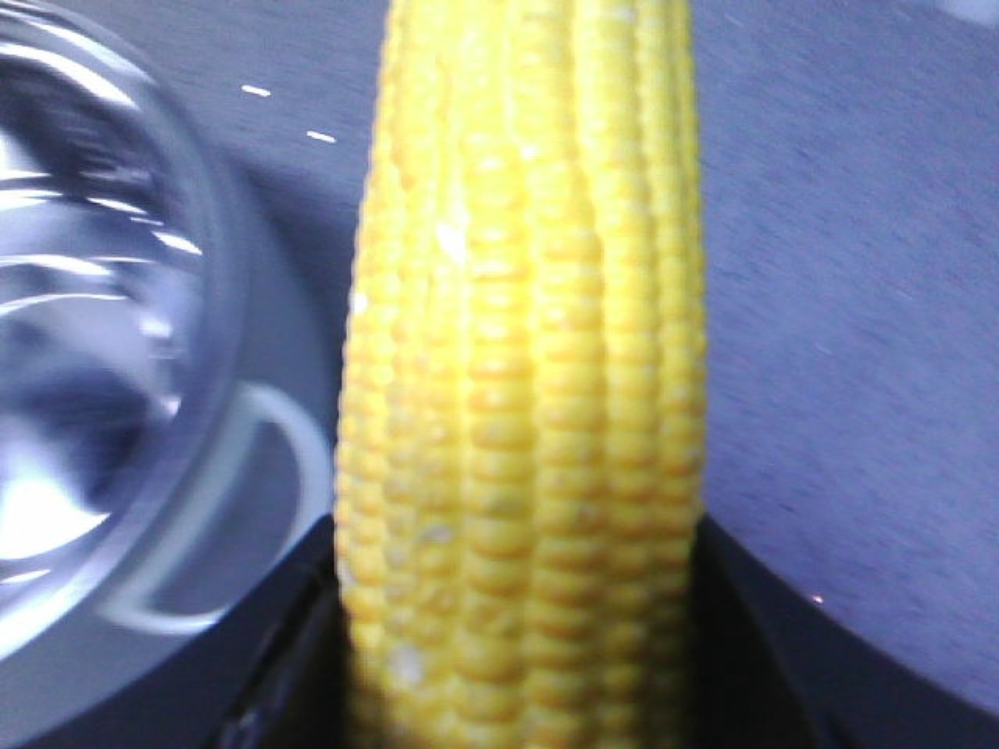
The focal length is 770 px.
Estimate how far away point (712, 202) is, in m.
0.399
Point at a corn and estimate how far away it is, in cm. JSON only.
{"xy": [522, 443], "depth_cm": 8.7}
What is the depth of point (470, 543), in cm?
8.6
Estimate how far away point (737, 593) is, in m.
0.086
